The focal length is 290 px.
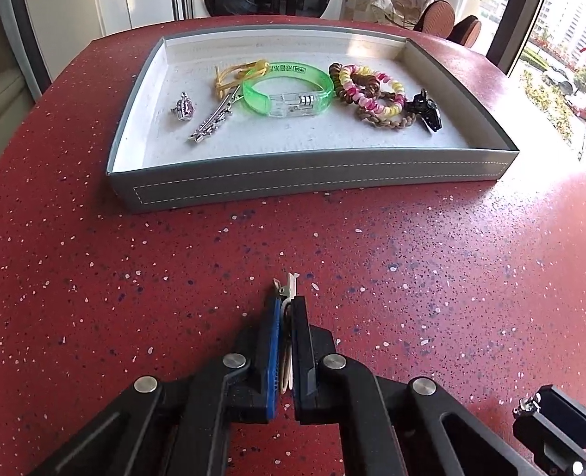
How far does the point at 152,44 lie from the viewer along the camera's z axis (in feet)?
0.935

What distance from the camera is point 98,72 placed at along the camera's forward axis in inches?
9.86

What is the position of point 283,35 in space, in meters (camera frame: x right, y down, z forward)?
(-0.009, -0.217, 0.251)

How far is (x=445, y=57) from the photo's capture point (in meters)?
0.343

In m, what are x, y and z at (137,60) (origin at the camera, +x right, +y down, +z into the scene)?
(-0.189, -0.216, 0.260)

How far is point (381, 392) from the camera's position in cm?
7.0

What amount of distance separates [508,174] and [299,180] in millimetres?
207

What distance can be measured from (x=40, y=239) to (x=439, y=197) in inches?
11.02

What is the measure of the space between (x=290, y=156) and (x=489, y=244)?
148 mm

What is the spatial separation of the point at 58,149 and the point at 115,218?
123 millimetres

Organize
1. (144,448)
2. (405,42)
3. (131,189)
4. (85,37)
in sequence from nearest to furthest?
1. (144,448)
2. (131,189)
3. (405,42)
4. (85,37)

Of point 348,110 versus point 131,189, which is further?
point 348,110

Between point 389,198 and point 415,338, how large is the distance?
0.291 feet

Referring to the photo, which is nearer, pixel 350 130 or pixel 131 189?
pixel 131 189

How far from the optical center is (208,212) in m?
0.158

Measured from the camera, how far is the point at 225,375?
2.85 inches

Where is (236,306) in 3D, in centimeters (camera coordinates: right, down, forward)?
(-2.7, 3.3, 13.3)

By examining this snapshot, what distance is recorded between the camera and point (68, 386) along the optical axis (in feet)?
0.323

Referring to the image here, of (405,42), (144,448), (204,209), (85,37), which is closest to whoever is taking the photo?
(144,448)

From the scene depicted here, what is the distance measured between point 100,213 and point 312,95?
6.64 inches

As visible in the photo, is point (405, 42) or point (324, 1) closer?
point (405, 42)

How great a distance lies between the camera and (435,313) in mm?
139

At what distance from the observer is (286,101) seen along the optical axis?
18.9 cm
